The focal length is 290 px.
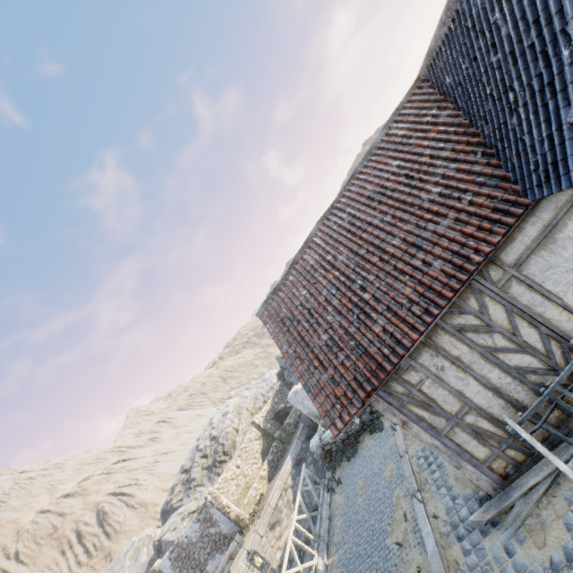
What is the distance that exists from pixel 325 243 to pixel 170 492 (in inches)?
1296

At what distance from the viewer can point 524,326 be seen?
491 cm

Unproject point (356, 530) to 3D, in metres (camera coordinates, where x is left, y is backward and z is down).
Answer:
(-2.03, -8.28, 7.05)

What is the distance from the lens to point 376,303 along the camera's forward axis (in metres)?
6.00

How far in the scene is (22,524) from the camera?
52344mm

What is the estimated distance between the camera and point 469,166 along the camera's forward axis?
5535mm

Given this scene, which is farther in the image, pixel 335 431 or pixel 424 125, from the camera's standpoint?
pixel 424 125

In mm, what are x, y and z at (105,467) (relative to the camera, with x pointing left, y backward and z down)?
(39571, -62531, 39571)

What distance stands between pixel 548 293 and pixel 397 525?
640 centimetres

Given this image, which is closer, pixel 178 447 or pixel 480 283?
pixel 480 283

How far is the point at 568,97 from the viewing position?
3.51 metres

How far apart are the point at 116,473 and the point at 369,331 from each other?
235ft

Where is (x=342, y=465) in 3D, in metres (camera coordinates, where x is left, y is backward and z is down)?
(-2.30, -11.77, 7.34)

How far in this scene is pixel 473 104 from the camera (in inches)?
221

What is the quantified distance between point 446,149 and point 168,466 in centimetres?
6624

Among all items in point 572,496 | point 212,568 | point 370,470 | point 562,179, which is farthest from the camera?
point 212,568

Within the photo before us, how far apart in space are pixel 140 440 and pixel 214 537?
2842 inches

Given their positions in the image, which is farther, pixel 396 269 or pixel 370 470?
pixel 370 470

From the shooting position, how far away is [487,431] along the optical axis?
5.19m

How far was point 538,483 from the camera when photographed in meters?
4.77

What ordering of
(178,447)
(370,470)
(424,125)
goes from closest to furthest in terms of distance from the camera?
(424,125) < (370,470) < (178,447)

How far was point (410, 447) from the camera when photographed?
8539 millimetres

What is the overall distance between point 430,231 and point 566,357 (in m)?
3.06
